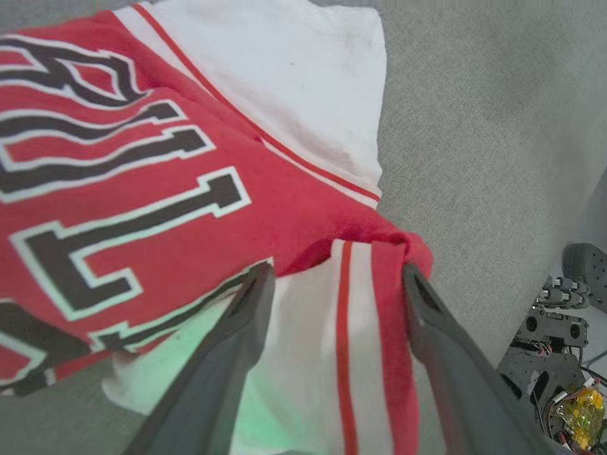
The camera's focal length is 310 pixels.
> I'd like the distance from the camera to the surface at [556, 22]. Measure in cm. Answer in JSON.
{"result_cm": 26.1}
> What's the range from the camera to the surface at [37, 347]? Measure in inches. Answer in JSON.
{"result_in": 4.0}
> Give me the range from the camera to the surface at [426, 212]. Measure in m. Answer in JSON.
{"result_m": 0.197}
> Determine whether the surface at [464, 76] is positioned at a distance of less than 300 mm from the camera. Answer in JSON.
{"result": true}
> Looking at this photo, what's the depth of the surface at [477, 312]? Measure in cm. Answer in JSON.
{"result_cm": 21.2}
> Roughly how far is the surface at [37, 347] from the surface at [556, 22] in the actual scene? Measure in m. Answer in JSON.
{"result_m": 0.438}
